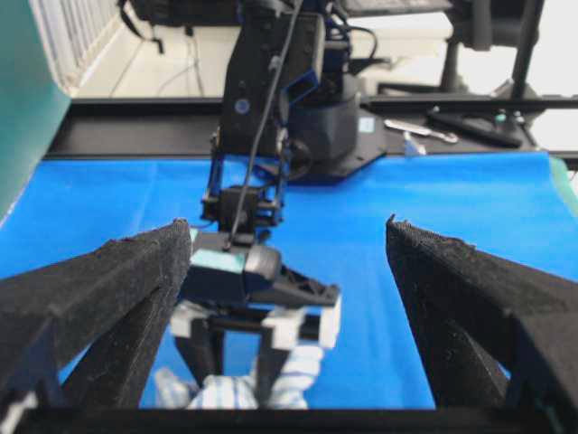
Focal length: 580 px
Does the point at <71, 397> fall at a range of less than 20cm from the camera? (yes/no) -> yes
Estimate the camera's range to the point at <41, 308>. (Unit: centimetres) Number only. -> 9.5
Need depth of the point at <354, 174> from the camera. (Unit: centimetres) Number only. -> 75.9
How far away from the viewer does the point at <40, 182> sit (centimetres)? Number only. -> 76.8
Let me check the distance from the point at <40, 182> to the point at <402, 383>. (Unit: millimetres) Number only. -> 541
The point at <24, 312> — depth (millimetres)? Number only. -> 94
